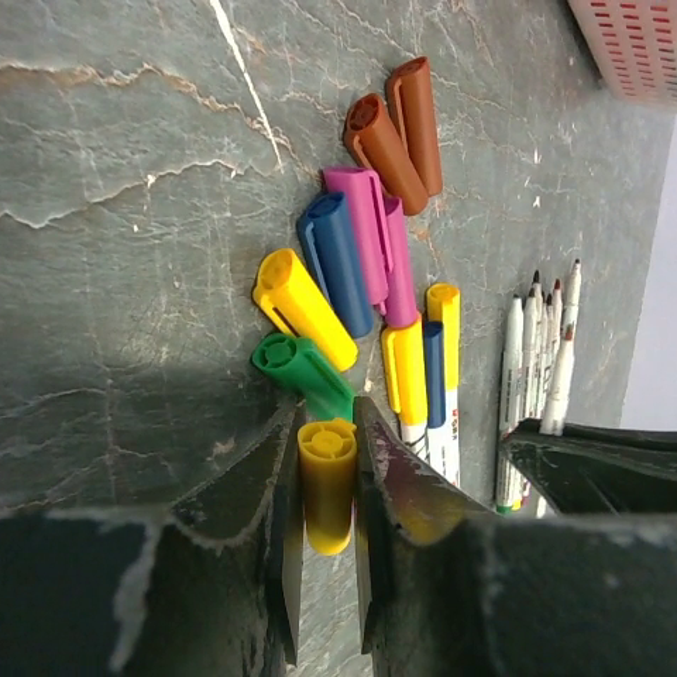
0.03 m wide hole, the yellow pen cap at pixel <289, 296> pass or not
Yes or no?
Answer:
yes
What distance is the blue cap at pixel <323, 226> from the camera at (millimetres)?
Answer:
141 mm
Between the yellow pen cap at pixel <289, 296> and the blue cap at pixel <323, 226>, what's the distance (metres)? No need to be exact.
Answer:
0.02 m
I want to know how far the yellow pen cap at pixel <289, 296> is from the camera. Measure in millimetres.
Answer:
131 mm
